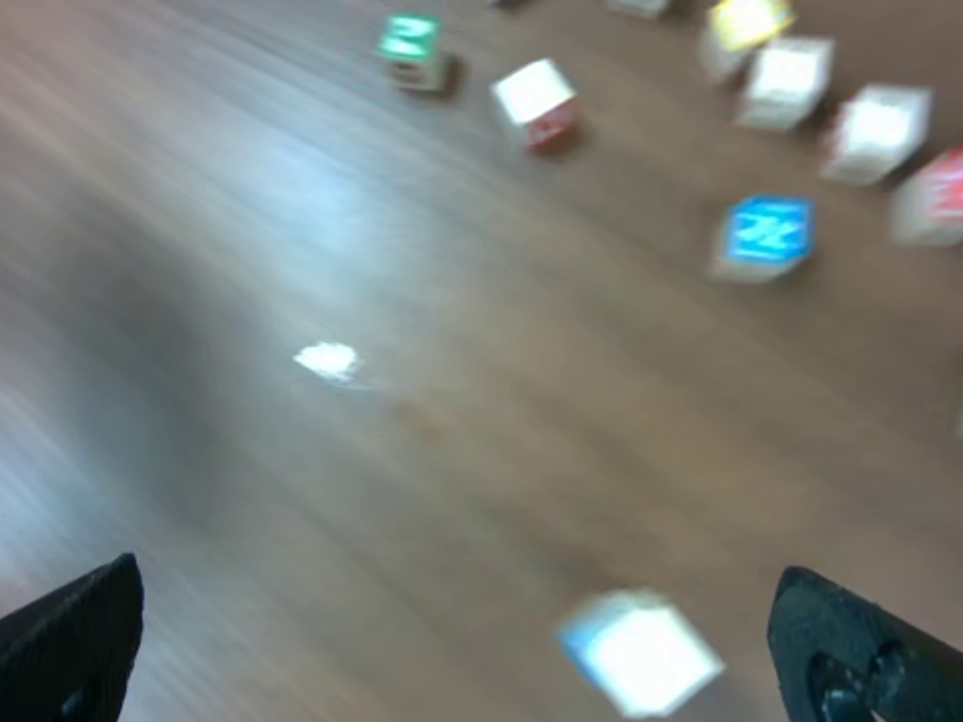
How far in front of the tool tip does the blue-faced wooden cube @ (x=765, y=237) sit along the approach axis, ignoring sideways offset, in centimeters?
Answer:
about 24.9 cm
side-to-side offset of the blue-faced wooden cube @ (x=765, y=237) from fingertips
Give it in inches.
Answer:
right: 6.0 in
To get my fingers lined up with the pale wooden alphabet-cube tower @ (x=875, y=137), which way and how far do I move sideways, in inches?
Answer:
right: 8.2 in
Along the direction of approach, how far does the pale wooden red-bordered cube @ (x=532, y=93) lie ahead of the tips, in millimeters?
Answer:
about 318 mm
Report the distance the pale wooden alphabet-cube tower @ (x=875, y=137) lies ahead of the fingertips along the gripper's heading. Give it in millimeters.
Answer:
about 271 mm
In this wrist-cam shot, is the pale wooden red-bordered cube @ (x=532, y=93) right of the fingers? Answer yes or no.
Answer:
yes
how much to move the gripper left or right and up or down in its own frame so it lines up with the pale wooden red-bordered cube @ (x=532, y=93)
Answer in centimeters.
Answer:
right: 4.0 cm, up: 5.6 cm
